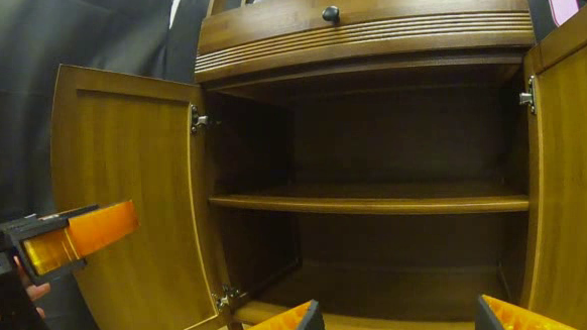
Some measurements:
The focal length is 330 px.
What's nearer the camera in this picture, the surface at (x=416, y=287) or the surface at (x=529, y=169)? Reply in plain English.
Comparing the surface at (x=416, y=287) with the surface at (x=529, y=169), the nearer to the camera is the surface at (x=529, y=169).
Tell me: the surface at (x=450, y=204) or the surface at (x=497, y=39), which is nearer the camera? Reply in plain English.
Of the surface at (x=450, y=204) and the surface at (x=497, y=39), nearest the camera position is the surface at (x=497, y=39).
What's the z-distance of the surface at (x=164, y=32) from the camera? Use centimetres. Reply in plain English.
The distance from the camera to the surface at (x=164, y=32) comes out to 145.2 cm.
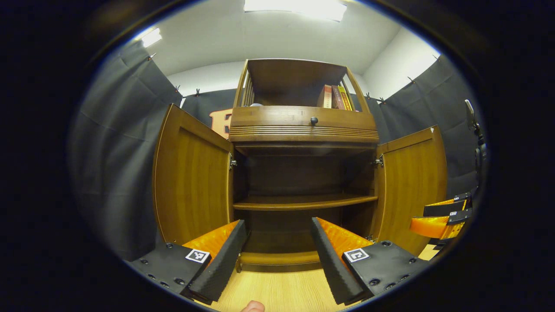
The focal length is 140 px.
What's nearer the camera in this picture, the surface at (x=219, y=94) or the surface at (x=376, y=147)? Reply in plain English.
Comparing the surface at (x=219, y=94) with the surface at (x=376, y=147), the nearer to the camera is the surface at (x=376, y=147).
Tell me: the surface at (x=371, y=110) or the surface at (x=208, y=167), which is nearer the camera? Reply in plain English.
Of the surface at (x=371, y=110) and the surface at (x=208, y=167), nearest the camera position is the surface at (x=208, y=167).
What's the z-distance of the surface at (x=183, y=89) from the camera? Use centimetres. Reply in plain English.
The distance from the camera to the surface at (x=183, y=89) comes out to 137.0 cm.
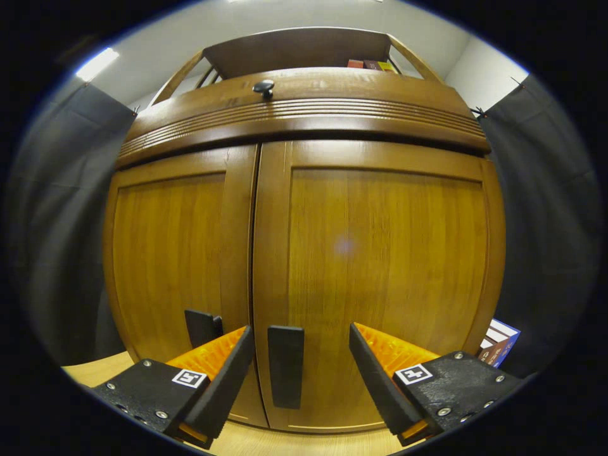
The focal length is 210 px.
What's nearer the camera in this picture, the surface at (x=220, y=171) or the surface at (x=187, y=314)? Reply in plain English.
Comparing the surface at (x=220, y=171) with the surface at (x=187, y=314), the nearer to the camera is the surface at (x=187, y=314).
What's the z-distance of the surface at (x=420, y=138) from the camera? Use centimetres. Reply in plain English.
The distance from the camera to the surface at (x=420, y=138) comes out to 18.4 cm.
